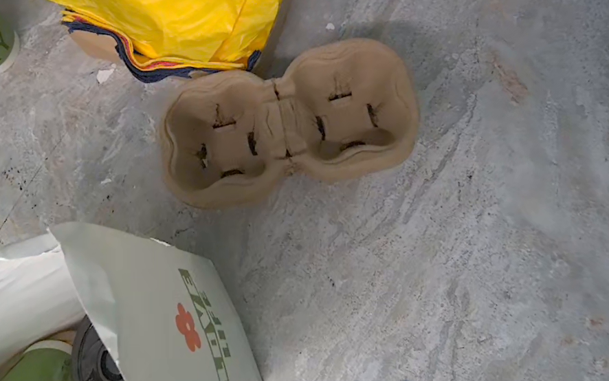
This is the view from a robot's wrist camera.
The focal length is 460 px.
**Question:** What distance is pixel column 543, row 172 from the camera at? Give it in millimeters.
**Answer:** 453 millimeters

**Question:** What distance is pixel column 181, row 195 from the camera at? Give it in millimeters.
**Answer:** 383 millimeters

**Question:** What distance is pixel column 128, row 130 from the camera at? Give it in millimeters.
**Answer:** 460 millimeters

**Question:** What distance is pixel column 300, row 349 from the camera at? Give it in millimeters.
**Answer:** 418 millimeters

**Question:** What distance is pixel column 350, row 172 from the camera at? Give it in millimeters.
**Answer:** 387 millimeters

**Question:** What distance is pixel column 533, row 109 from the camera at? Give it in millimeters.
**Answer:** 465 millimeters

